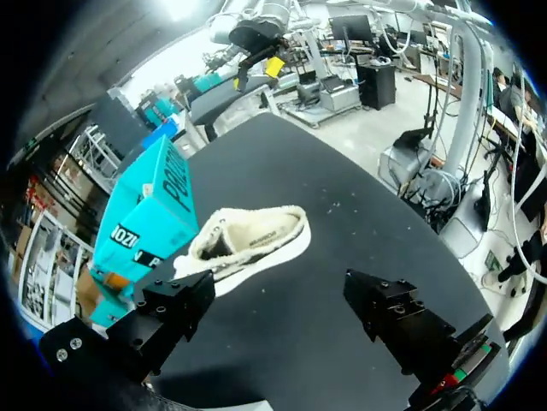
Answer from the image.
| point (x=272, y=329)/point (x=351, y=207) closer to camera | point (x=272, y=329) |
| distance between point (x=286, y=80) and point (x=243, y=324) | 334 cm |
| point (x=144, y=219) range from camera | 29 cm |
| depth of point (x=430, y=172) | 67 cm |
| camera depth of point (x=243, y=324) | 25 cm |
